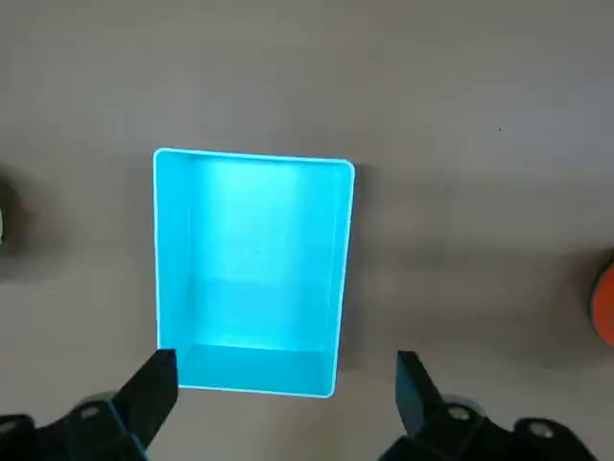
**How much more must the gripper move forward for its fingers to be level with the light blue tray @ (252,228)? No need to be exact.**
To be level with the light blue tray @ (252,228), the gripper must still advance 0.41 m.

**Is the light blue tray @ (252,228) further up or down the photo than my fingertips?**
The light blue tray @ (252,228) is further up in the photo.

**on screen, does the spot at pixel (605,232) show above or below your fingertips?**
In the photo, the spot at pixel (605,232) is above the fingertips.

